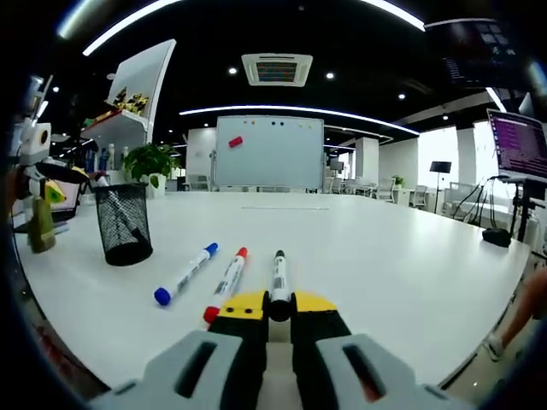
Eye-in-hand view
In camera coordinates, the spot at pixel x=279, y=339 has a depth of 95 millimetres.
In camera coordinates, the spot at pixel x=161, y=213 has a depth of 441 millimetres.
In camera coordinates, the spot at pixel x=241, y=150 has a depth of 1370 millimetres.
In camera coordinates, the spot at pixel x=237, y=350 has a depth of 45 millimetres.
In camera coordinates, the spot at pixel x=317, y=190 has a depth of 1555 millimetres.
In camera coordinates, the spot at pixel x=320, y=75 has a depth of 2855 millimetres.
